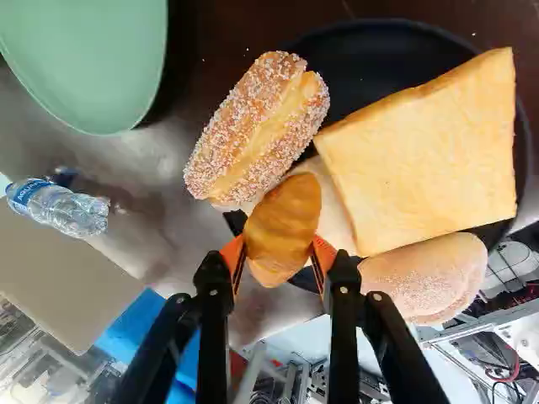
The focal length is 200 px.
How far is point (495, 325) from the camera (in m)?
0.451
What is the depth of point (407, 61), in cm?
13.0
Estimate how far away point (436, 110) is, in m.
0.116
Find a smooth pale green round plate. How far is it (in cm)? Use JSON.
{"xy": [93, 59], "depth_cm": 19.3}
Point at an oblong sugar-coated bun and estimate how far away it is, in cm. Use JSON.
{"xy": [257, 126], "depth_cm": 12.1}
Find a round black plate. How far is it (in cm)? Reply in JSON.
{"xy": [362, 71], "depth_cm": 14.0}
